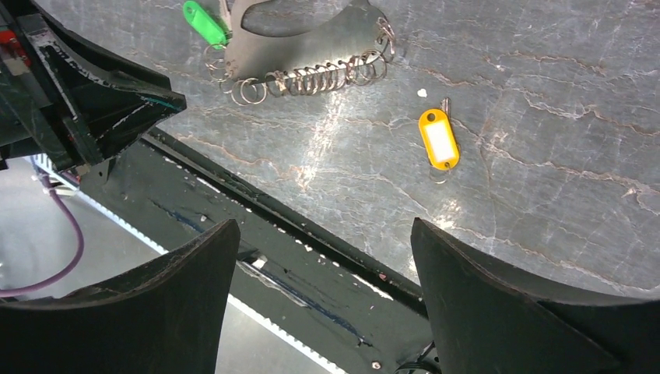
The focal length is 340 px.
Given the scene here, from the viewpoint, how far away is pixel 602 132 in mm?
225

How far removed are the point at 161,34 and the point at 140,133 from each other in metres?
0.132

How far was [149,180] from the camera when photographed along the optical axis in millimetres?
391

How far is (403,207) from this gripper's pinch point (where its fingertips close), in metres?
0.156

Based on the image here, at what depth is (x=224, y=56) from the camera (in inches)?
12.25

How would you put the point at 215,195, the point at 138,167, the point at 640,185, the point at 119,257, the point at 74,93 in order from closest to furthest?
the point at 74,93 < the point at 640,185 < the point at 215,195 < the point at 138,167 < the point at 119,257

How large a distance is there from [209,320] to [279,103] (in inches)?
9.01

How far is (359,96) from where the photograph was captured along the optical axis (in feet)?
0.910

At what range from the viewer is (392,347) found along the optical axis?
1.087ft

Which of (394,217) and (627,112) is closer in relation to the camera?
(627,112)

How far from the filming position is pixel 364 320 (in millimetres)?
336

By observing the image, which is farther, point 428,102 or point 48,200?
point 48,200

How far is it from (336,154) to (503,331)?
23.8cm

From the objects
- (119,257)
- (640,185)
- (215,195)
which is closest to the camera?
(640,185)

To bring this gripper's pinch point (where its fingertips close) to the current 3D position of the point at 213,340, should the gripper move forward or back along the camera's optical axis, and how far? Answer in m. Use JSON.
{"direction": "back", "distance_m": 0.034}

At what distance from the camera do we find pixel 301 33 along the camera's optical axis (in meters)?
0.280

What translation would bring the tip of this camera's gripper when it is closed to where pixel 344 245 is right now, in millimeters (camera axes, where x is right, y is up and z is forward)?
(17, -39, 176)

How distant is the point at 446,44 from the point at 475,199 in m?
0.121

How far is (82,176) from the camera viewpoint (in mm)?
431

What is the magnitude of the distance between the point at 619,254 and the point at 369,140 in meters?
0.202

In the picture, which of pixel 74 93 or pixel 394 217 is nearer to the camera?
pixel 74 93

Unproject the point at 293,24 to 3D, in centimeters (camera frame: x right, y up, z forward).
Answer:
(-3.0, 13.7, 28.1)

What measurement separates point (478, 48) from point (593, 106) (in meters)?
0.085

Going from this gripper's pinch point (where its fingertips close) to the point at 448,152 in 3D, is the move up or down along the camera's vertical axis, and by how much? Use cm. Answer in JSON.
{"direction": "up", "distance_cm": 4.5}

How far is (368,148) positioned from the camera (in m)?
0.287

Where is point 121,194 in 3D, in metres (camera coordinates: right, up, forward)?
(-0.258, -0.008, 0.414)

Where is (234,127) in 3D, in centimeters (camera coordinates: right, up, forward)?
(-9.3, 5.9, 33.0)
